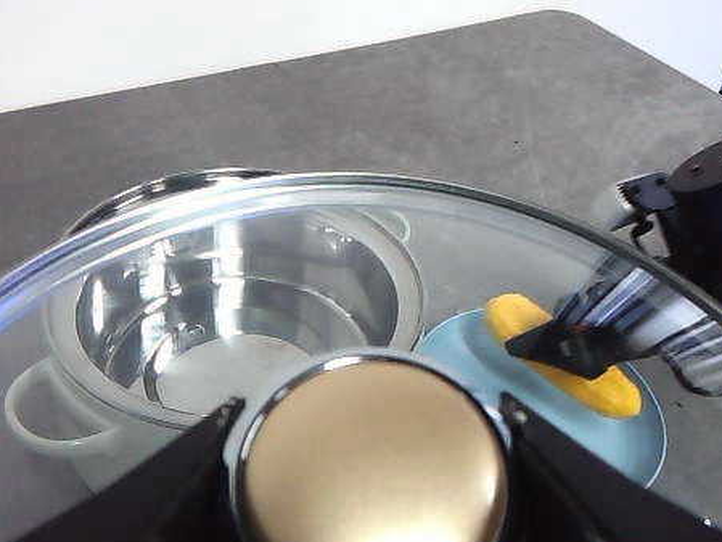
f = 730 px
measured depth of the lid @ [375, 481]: 10.0 centimeters
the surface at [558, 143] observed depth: 88.4 centimeters
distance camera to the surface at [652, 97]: 99.5 centimeters
